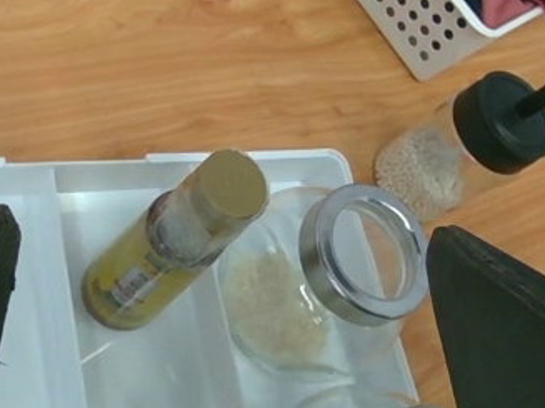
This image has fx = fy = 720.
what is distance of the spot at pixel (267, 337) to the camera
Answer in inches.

16.5 inches.

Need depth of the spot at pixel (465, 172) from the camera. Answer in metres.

0.459 metres.

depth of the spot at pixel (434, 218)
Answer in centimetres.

51.9 centimetres.

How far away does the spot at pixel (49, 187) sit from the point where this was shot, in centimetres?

37.3 centimetres.

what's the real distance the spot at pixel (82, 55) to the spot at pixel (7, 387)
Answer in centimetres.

20.6 centimetres.

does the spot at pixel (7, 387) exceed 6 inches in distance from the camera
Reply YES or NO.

YES.

